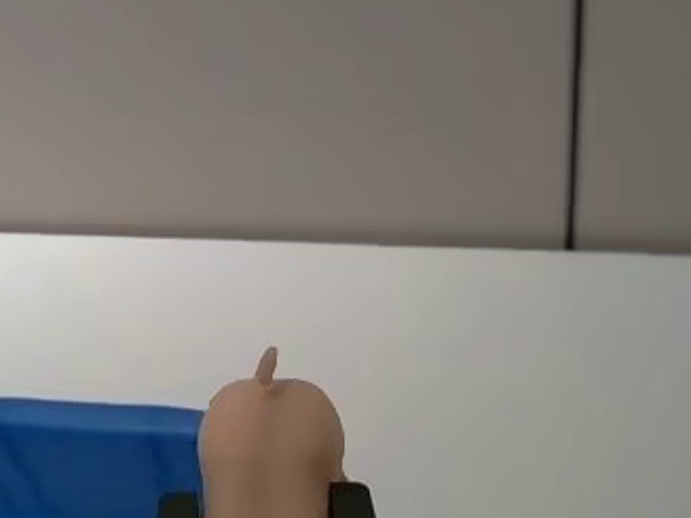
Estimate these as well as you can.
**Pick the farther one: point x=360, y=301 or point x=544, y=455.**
point x=360, y=301

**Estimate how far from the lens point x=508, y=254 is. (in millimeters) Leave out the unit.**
489

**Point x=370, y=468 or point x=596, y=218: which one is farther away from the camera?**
point x=596, y=218

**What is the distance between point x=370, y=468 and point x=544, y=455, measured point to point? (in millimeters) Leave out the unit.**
77

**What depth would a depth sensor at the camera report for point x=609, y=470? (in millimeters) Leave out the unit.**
372

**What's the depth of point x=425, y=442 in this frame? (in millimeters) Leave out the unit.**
392

